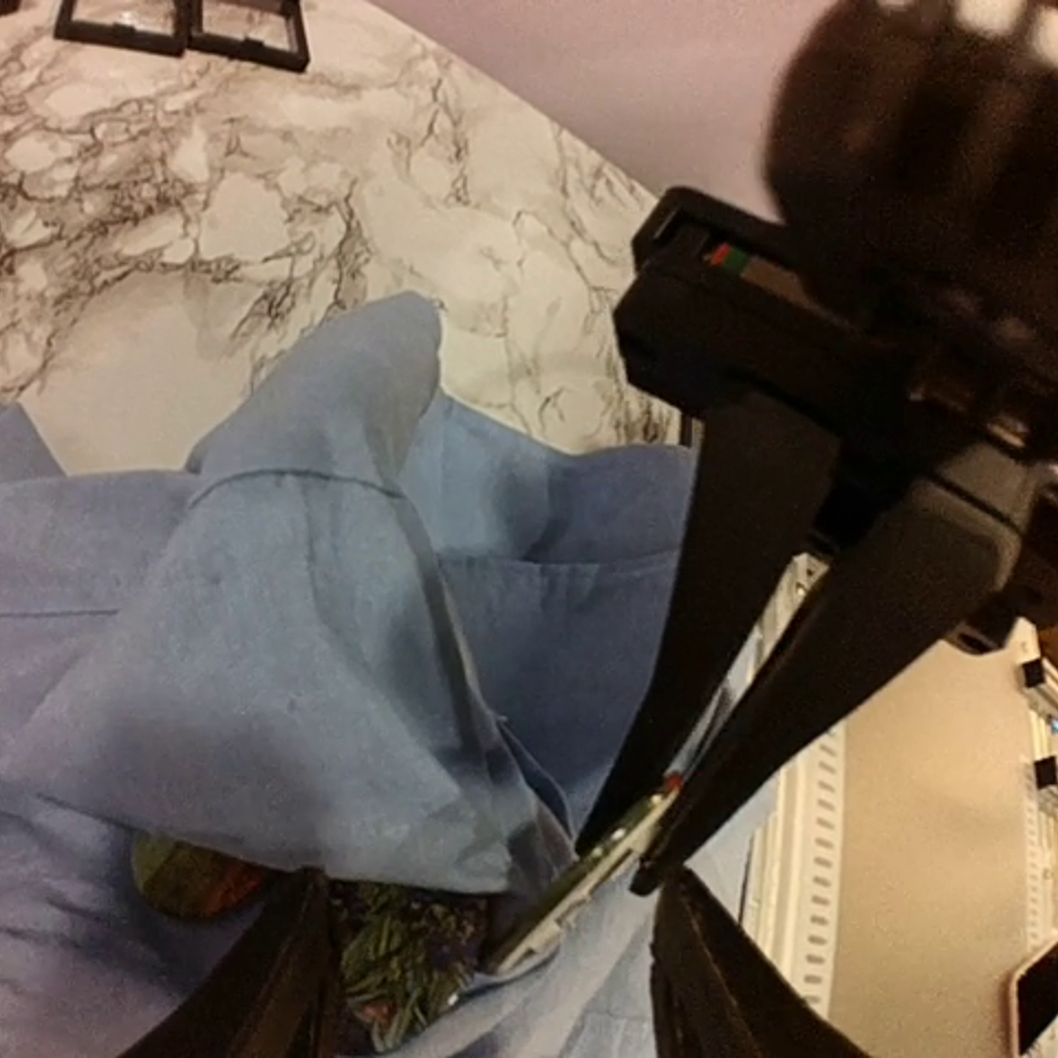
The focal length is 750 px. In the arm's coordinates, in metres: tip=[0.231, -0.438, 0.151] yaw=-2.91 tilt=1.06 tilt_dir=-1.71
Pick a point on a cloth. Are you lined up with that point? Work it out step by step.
Cloth: at (349, 644)
Spot straight below the gripper: (441, 907)
Gap right in the image ~ -0.019 m
Gap up in the image ~ 0.037 m
Image right, in the arm's axes = (cos(yaw), sin(yaw)) = (cos(-2.91), sin(-2.91)) = (-0.973, -0.230)
Image up, in the arm's axes = (-sin(yaw), cos(yaw)) = (0.230, -0.973)
Move = gap right * image right + gap up * image up = -0.019 * (-0.973, -0.230) + 0.037 * (0.230, -0.973) = (0.027, -0.032) m
Goal = tip + move = (0.231, -0.438) + (0.027, -0.032) = (0.258, -0.470) m
Distance to move = sqrt(0.027**2 + (-0.032)**2) = 0.042 m
Lined up (within 0.02 m)? 0.042 >= 0.02, so no
